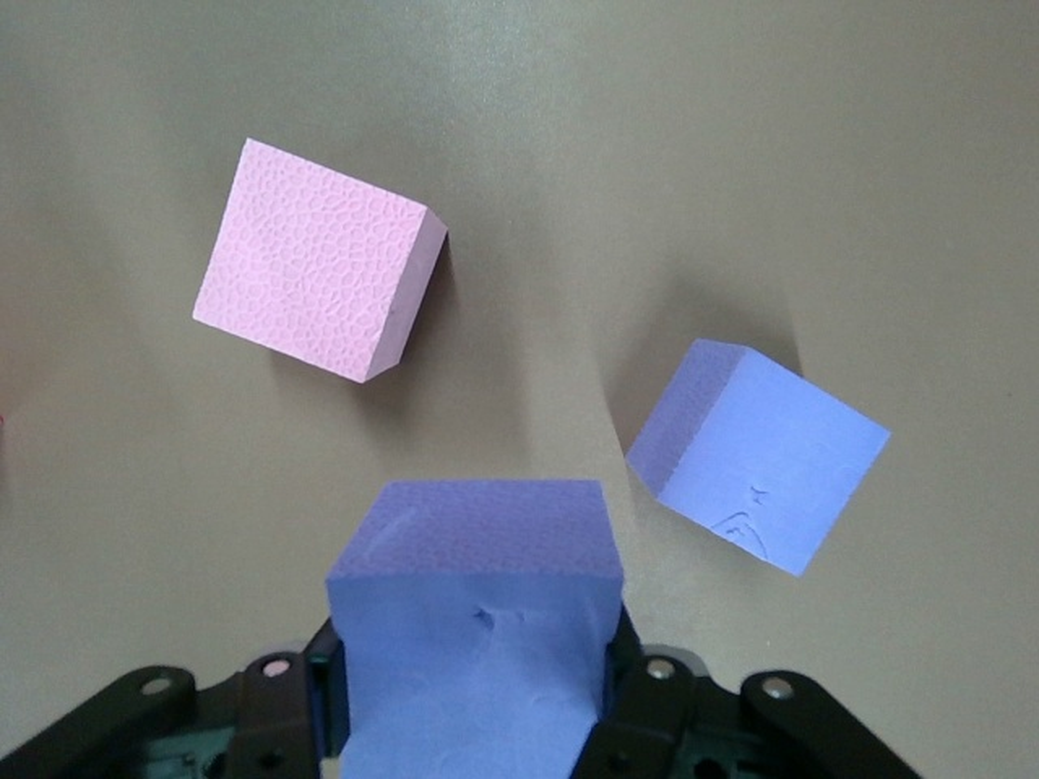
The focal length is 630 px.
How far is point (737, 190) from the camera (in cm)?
26.0
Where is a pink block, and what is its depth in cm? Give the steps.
Pixel: (322, 260)
Edges: (284, 351), (350, 179)
Apparent size = √((350 - 284)² + (351 - 179)²) = 184 px
Physical size ≈ 5.9 cm
Depth = focal length × physical size / apparent size = 630 × 5.9 / 184 = 20.2 cm
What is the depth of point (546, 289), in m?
0.264
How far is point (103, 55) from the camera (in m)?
0.248
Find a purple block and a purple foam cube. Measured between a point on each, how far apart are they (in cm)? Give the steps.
Purple block: at (474, 591), depth ≈ 12.3 cm
Purple foam cube: at (744, 447), depth ≈ 21.3 cm
Difference in the image plane ≈ 8.7 cm
Depth difference = 21.3 - 12.3 = 9.0 cm
Total distance = √(difference in the image plane² + depth difference²) = √(8.7² + 9.0²) = 12.5 cm
